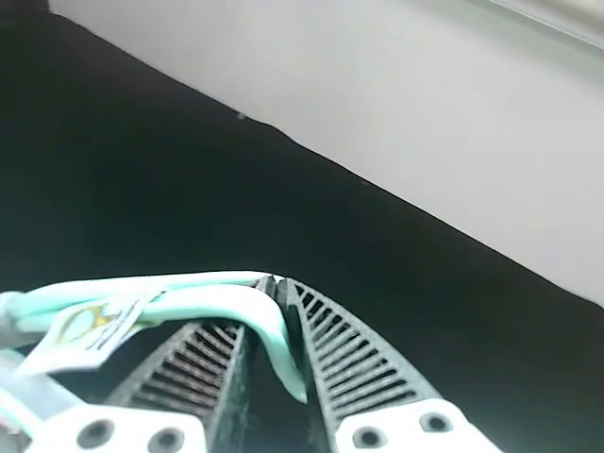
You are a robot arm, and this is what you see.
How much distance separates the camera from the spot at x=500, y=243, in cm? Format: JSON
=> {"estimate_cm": 45.7}
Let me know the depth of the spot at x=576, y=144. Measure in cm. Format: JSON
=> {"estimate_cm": 34.5}
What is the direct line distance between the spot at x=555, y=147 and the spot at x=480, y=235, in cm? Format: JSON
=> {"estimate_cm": 13.3}
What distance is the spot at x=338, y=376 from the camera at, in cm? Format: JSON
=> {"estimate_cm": 9.3}
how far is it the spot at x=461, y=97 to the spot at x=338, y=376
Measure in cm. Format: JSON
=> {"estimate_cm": 32.8}
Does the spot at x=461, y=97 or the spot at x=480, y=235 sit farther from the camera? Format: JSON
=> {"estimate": "spot at x=480, y=235"}
